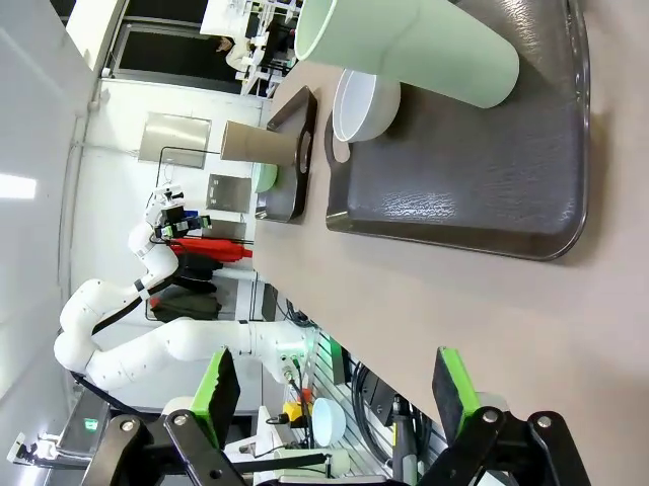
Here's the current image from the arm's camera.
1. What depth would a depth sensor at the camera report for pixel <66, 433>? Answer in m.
2.8
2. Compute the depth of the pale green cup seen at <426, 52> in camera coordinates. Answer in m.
0.2
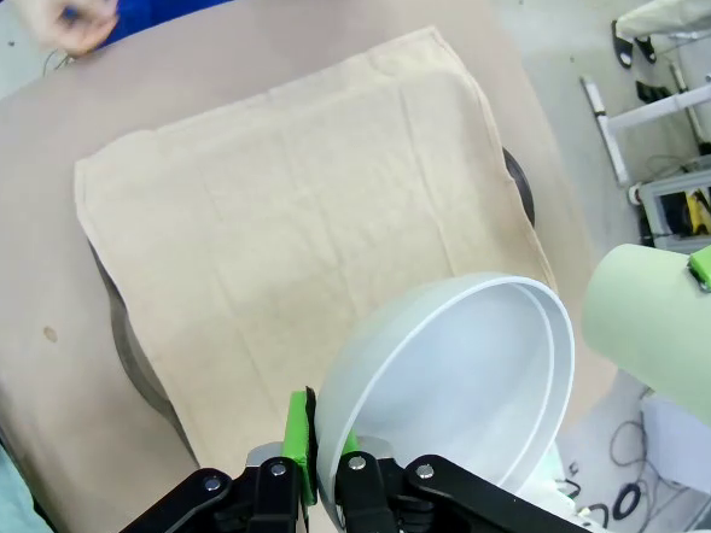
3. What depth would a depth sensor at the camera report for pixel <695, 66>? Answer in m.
2.0
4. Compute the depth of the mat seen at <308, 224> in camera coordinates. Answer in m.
0.4
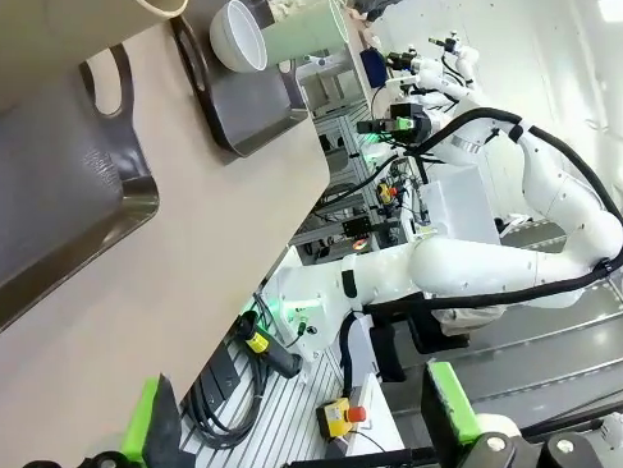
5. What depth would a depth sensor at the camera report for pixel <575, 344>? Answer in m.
3.9
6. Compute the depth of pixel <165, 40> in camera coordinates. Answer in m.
0.5
